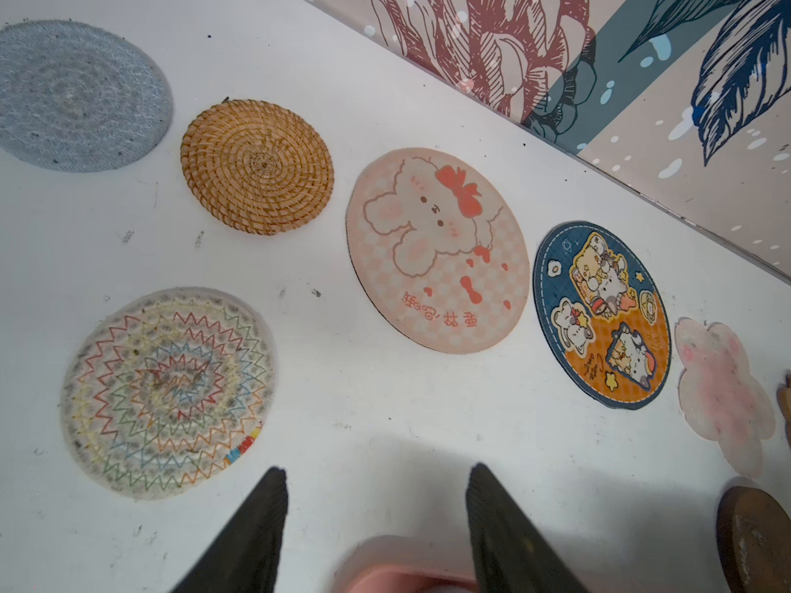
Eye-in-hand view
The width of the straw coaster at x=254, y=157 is 10.7 cm.
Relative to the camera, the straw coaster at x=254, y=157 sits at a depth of 24.9 cm.
